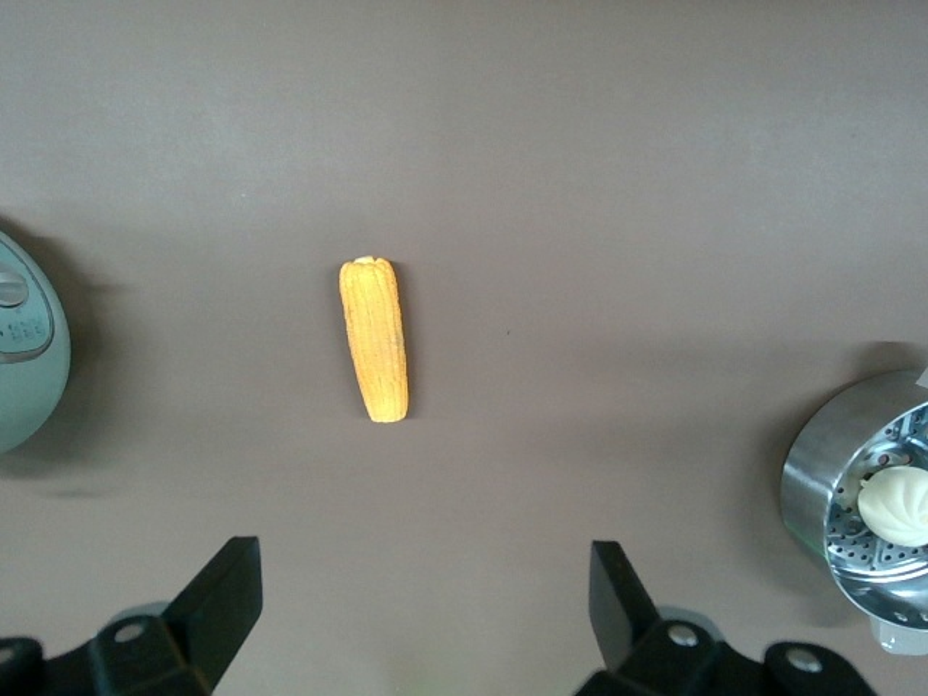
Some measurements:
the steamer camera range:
0.576 meters
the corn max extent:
0.153 meters
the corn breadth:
0.051 meters
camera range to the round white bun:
0.540 meters
